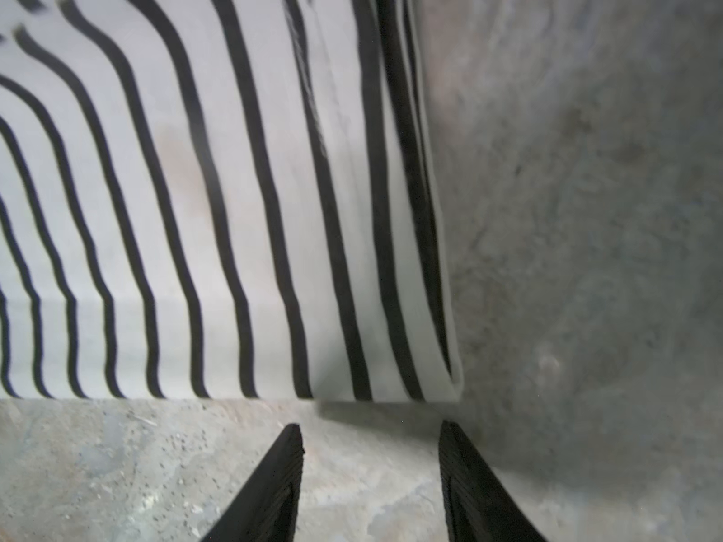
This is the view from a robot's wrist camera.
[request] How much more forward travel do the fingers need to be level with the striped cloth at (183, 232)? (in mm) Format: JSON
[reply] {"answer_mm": 29}
